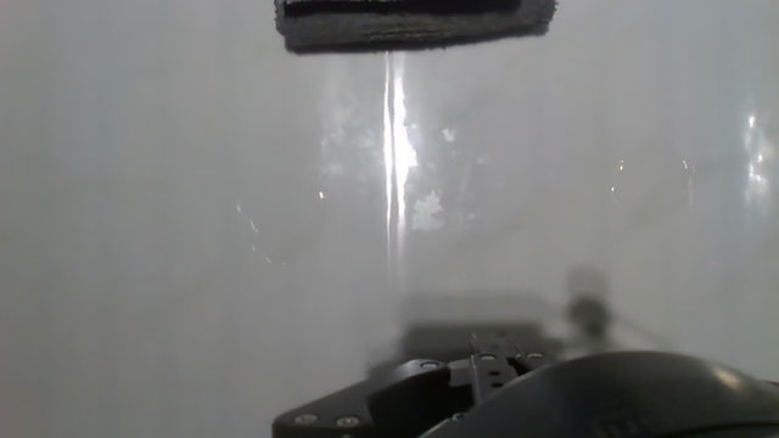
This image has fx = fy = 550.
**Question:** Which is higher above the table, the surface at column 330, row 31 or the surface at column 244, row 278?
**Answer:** The surface at column 330, row 31

